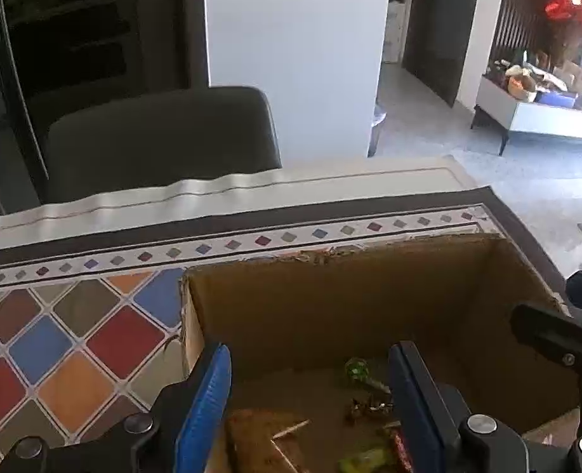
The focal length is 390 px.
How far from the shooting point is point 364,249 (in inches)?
9.97

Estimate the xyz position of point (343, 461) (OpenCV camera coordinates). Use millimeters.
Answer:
(40, 176, 269)

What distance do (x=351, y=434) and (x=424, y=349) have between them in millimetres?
112

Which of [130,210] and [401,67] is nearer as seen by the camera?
[130,210]

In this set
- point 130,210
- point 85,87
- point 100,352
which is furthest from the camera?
point 85,87

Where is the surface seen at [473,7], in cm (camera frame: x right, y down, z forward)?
(127.3, -165.7, 222.1)

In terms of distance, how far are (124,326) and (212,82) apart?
102.3 centimetres

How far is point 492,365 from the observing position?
28.5cm

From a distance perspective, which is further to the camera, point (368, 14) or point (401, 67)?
point (401, 67)

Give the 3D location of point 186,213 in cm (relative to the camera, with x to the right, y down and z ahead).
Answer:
(-14.0, -3.1, 51.4)

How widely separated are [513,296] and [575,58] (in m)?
2.748

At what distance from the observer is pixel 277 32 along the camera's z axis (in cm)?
113.1

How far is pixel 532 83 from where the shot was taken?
180.3cm

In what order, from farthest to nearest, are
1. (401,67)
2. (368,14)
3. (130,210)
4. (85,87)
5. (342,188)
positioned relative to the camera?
(401,67) > (85,87) > (368,14) > (342,188) > (130,210)

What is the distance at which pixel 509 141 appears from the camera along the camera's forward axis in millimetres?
2267

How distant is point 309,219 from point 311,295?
9.77 inches

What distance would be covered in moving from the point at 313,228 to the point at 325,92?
3.175ft

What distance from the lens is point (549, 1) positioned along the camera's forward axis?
1.722m

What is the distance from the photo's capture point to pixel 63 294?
0.405m

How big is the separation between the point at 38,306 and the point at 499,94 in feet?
7.895

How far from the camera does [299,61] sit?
1.222 meters

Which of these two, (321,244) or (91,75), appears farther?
(91,75)

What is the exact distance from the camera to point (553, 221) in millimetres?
1679
